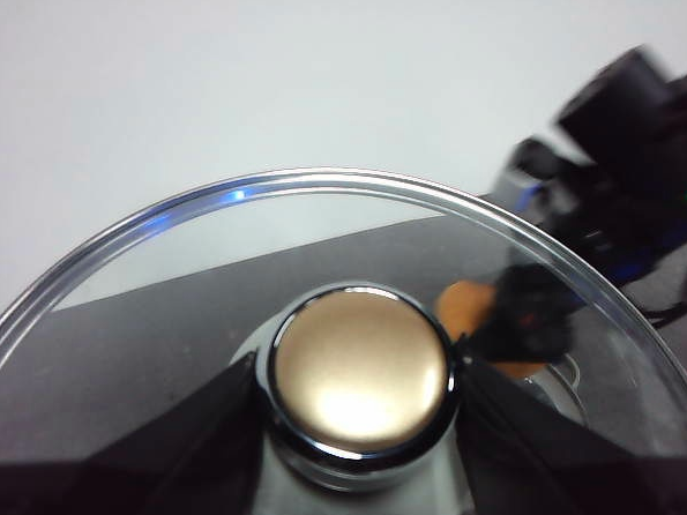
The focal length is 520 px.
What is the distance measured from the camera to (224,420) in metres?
0.095

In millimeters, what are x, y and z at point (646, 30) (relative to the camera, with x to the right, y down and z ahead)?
(602, -453, 1031)

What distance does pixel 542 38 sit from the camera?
946mm

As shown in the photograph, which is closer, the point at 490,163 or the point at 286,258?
the point at 286,258

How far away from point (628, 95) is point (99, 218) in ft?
2.386

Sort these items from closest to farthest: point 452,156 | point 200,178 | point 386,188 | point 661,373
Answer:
point 661,373 → point 386,188 → point 200,178 → point 452,156

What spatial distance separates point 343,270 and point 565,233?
1.852 feet

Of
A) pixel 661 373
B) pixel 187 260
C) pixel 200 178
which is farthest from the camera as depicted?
pixel 187 260

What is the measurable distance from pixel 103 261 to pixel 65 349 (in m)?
0.648

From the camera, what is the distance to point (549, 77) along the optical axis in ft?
3.286

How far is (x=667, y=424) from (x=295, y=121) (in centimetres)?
74.9

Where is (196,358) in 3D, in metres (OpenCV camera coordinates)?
(-0.196, 0.135, 0.708)

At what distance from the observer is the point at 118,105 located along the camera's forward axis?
721mm

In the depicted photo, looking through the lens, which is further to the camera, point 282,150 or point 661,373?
point 282,150

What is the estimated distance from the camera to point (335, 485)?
0.104m

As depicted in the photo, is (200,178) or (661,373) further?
(200,178)

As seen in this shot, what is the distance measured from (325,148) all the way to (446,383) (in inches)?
31.92

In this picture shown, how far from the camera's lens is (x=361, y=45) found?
2.689ft

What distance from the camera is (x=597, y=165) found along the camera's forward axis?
0.289 m

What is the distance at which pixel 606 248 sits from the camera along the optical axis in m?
0.302

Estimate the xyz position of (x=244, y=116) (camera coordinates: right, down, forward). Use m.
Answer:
(-0.150, -0.215, 0.801)

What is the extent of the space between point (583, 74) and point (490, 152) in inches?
9.43

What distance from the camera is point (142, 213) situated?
0.591 ft
